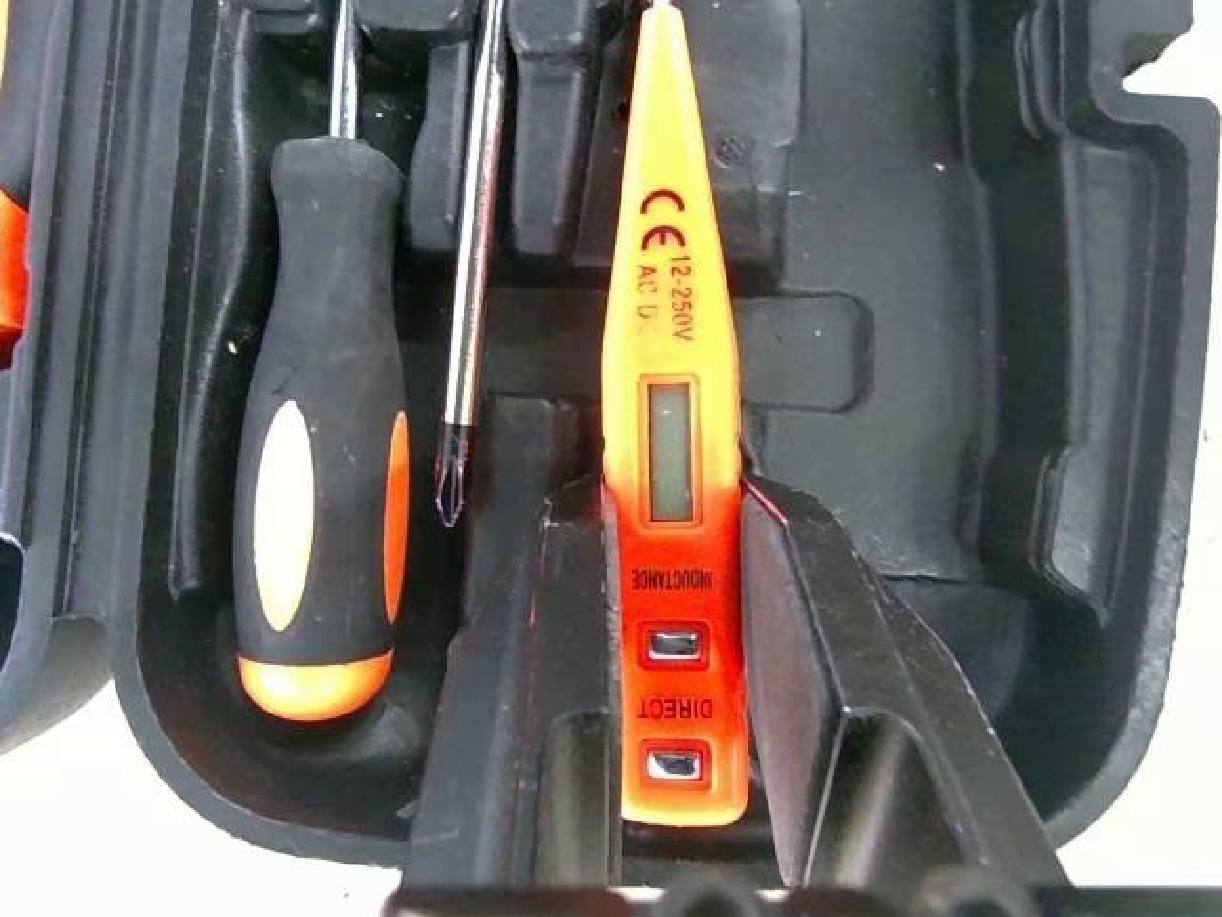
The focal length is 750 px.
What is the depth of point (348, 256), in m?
0.100
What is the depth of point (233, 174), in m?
0.102
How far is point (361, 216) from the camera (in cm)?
10.0
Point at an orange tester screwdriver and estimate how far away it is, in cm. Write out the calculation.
Pixel: (673, 463)
Edges: (604, 416), (740, 412)
Size in the image = √((740 − 604)² + (416 − 412)²) = 136 px
Actual size ≈ 1.7 cm
Distance from the camera = focal length × actual size / size in the image = 750 × 1.7 / 136 = 9.4 cm
